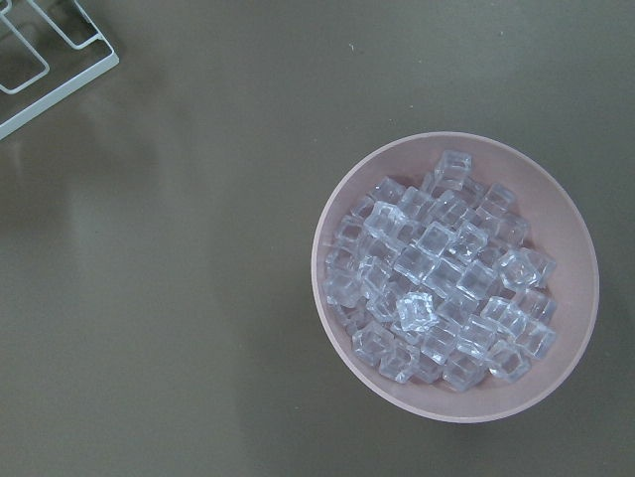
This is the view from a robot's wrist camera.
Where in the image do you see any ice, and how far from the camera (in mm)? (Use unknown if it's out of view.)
(437, 269), 350 millimeters
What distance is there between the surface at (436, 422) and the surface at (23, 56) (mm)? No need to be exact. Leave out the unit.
498
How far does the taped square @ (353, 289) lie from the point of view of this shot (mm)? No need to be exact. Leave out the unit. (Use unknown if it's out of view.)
unknown
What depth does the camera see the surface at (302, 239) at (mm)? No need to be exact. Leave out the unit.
411
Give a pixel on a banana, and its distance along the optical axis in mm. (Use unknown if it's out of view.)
unknown
